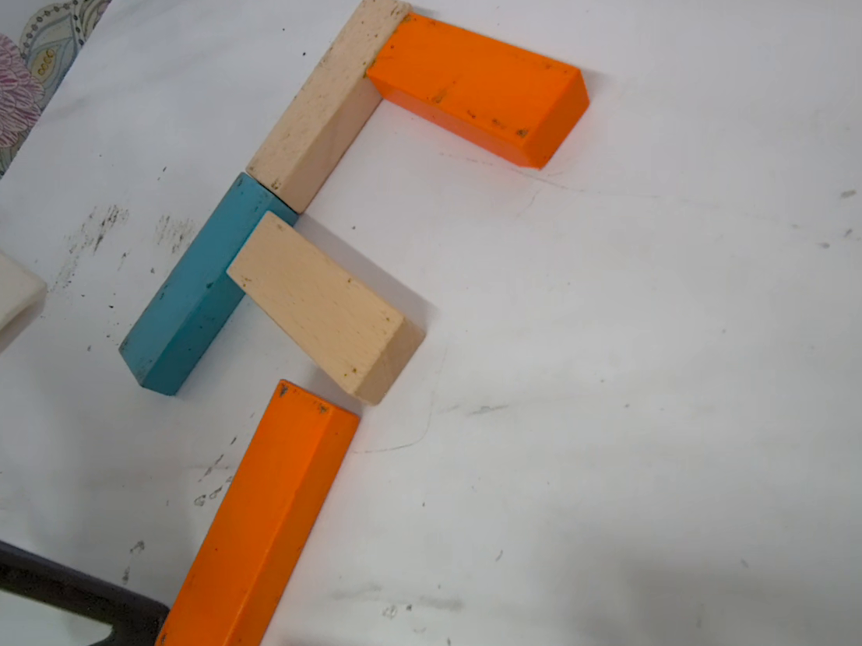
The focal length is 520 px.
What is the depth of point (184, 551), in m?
0.189
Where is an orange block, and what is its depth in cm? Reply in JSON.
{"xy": [213, 632], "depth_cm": 15.5}
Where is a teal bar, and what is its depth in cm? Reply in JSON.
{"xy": [192, 304], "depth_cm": 20.7}
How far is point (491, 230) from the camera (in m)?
0.173
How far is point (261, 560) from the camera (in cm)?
15.6
